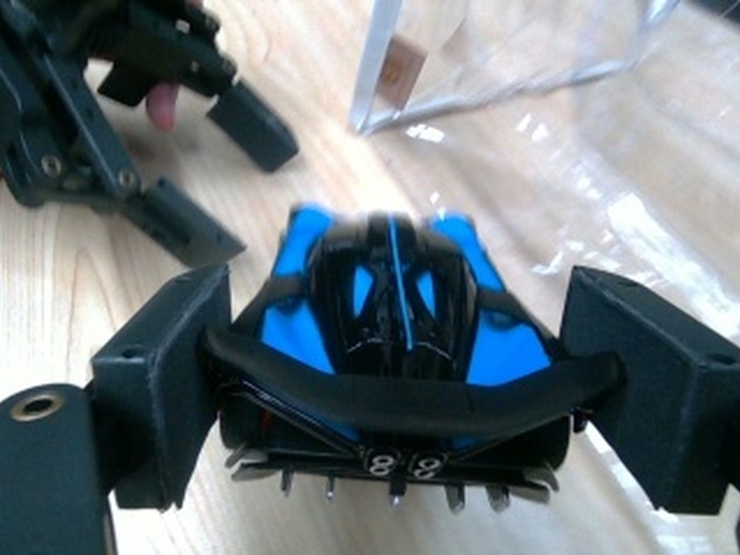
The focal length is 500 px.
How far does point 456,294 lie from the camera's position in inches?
3.79

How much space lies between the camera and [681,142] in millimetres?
291

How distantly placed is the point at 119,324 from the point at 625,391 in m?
0.165

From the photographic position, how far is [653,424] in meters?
0.077

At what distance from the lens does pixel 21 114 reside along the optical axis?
0.136 meters

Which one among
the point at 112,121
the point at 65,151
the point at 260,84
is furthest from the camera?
the point at 260,84

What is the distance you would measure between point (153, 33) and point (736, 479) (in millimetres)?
209

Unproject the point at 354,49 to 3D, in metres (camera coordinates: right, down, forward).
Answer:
(-0.010, -0.146, 0.321)

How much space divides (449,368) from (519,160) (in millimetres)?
203

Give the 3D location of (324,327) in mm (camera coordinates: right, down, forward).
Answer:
(-8, 9, 91)

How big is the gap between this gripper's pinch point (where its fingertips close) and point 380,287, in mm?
18

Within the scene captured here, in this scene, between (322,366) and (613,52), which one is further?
(613,52)

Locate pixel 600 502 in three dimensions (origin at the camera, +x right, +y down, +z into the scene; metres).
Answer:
(0.072, 0.071, 0.160)

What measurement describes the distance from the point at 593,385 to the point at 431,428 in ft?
0.097

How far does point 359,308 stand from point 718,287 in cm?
20.0

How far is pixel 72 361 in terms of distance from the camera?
0.555 feet

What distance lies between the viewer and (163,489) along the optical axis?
0.230 feet

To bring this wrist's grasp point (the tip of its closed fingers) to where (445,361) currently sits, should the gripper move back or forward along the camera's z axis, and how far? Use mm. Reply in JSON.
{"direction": "back", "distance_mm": 24}

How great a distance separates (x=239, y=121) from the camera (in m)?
0.221

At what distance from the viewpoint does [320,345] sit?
8.8cm

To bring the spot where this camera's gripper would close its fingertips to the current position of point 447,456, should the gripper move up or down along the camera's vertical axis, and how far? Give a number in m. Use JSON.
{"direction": "down", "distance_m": 0.021}

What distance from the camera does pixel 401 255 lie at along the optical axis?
102 millimetres

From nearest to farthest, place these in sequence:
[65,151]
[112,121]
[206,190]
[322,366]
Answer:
[322,366] < [65,151] < [206,190] < [112,121]

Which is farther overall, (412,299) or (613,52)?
(613,52)

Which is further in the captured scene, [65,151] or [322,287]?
[65,151]

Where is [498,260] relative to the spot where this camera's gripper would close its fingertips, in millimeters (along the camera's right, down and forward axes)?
(52, -14, 107)

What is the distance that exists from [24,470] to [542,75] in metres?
0.342
